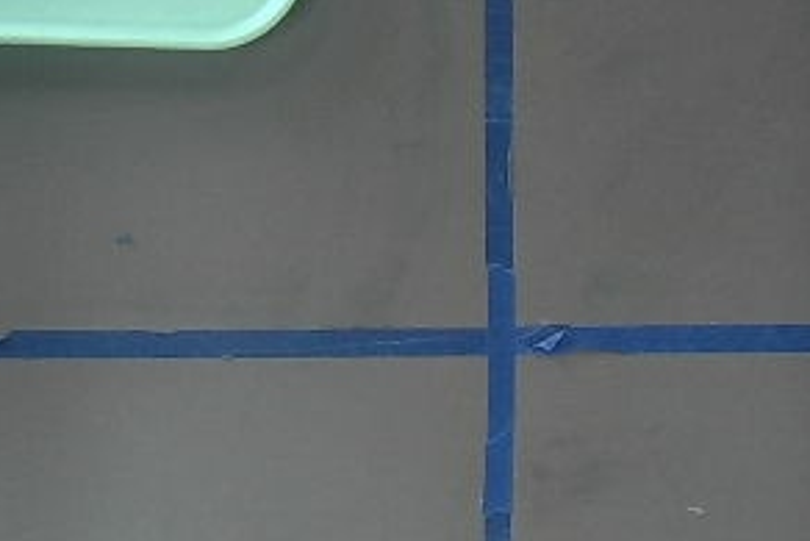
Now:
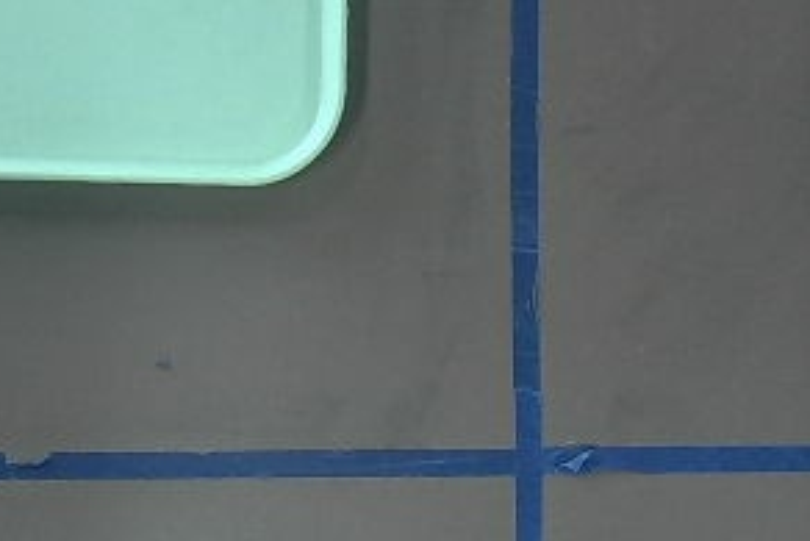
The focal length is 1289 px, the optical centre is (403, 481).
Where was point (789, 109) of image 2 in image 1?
out of view
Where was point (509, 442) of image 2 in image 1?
[481, 321]
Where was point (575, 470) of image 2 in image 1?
[548, 350]
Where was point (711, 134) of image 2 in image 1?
out of view
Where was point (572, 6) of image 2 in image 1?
out of view
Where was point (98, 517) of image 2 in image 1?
[59, 398]
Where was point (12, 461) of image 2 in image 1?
out of view
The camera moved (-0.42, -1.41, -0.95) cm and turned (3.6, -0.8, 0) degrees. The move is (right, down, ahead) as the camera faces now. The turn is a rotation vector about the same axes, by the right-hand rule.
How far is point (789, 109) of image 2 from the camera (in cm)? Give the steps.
Match in image 1: out of view, so can't triangulate
Estimated depth ≈ 46.4 cm
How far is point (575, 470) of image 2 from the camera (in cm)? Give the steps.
Match in image 1: (548, 350)
Lens distortion: small
With the camera's turn undone = (548, 350) rotated by (-3.6, 0.8, 0) degrees = (566, 431)
Parallax in y = 431 − 470 = -39 px
Pixels from centre = 431 − 481 = -50 px
Depth = (focal length × move down − pixels from centre × move ahead) ÷ parallax = (1289 × (-1.41) − (-50) × (-0.95)) ÷ (-39) = (-1817.49 − 47.5) ÷ (-39) = -1864.99 ÷ (-39) = 47.8 cm
